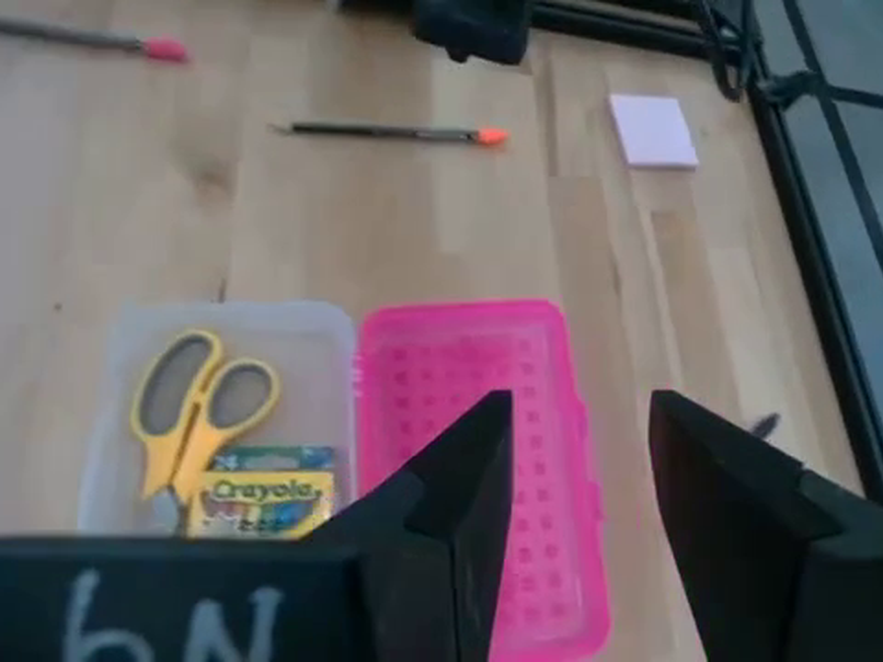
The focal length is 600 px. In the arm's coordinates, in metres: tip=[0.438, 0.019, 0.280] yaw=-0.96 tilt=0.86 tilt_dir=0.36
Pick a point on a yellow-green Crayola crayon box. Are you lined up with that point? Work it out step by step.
Yellow-green Crayola crayon box: at (263, 499)
Spot straight below the gripper: (401, 564)
Error right in the image ≈ -0.080 m
Error up in the image ≈ 0.028 m
Image right, in the arm's axes = (cos(yaw), sin(yaw)) = (cos(-0.96), sin(-0.96)) = (0.574, -0.819)
Image up, in the arm's axes = (-sin(yaw), cos(yaw)) = (0.819, 0.574)
Move = error right × image right + error up × image up = -0.080 × (0.574, -0.819) + 0.028 × (0.819, 0.574) = (-0.023, 0.082) m
Target = tip + move = (0.438, 0.019) + (-0.023, 0.082) = (0.415, 0.101) m
Length of the move = √((-0.023)² + 0.082²) = 0.085 m
Lined up (within 0.02 m)? 0.085 ≥ 0.02, so no
